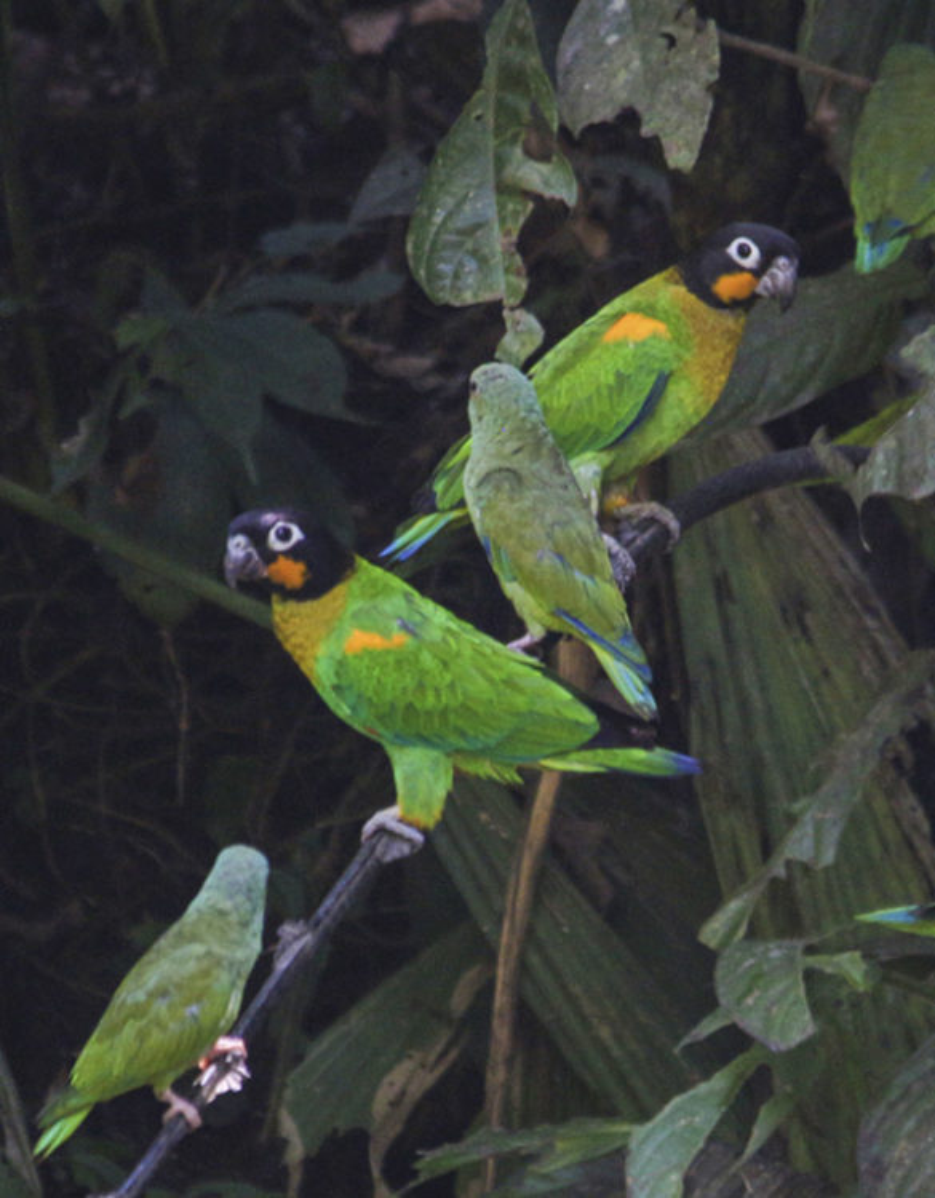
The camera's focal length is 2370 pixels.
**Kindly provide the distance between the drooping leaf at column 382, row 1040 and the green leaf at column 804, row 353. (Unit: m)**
0.411

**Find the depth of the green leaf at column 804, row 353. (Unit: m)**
1.112

